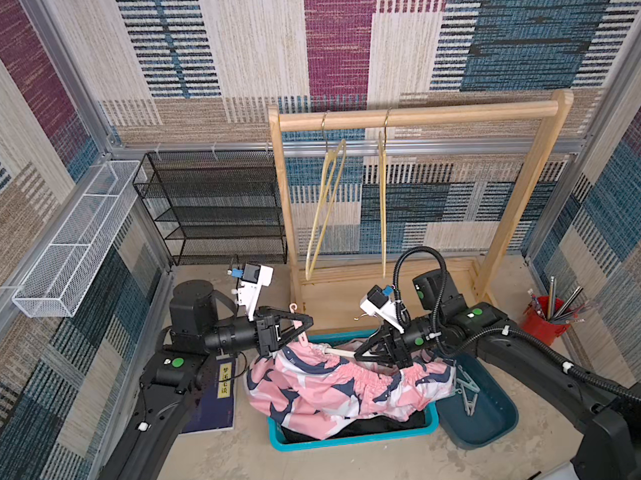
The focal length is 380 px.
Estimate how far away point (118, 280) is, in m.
1.00
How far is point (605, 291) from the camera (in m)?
0.93
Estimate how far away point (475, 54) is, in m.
0.81
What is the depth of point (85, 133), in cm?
89.0
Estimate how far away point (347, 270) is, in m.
1.15
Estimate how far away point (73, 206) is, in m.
0.80
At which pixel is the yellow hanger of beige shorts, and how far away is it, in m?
(324, 208), 1.135 m
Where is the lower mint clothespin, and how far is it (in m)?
(466, 380), 0.941 m
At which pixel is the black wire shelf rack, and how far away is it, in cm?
(210, 207), 111.6 cm
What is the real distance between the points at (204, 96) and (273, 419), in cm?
73.3
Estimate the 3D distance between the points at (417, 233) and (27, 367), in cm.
103.4
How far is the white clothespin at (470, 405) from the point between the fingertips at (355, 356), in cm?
35.4
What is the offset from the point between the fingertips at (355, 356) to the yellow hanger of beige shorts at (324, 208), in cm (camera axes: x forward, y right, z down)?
40.0, -7.1, -37.8
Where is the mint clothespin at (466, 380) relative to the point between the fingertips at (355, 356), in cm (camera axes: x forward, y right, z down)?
20.5, 28.7, 9.4
